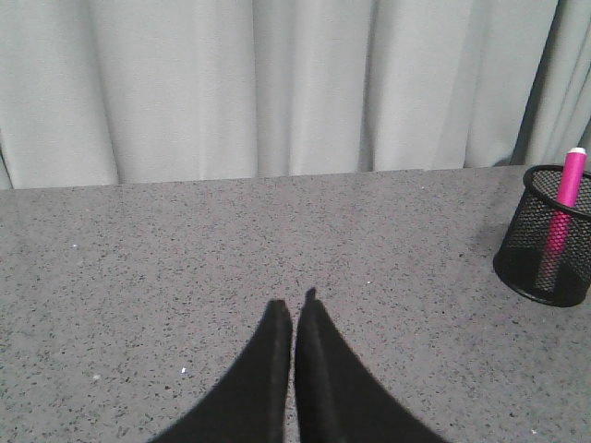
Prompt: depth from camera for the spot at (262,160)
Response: Approximately 55.8 cm

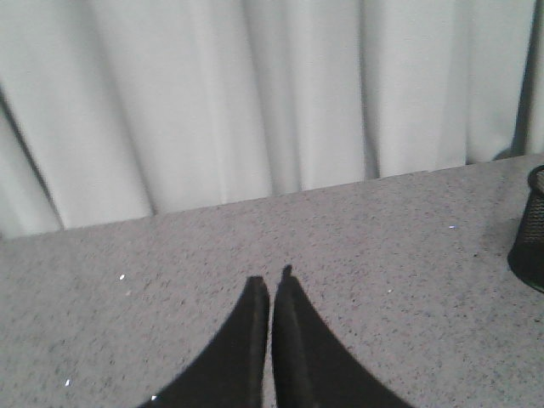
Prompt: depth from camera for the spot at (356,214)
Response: Approximately 50.9 cm

